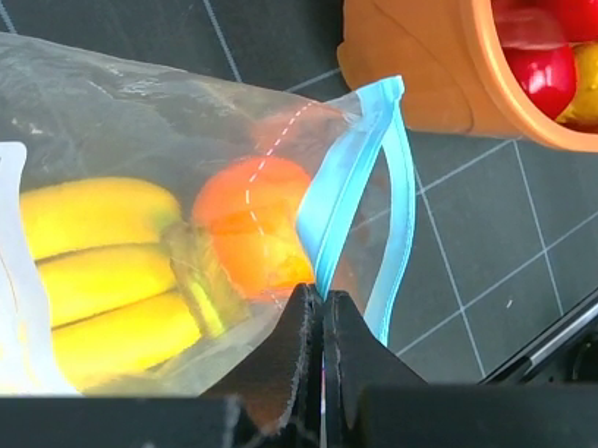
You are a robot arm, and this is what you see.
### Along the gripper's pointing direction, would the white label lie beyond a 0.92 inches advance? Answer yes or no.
Yes

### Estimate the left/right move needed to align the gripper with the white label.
Left: 5.3 inches

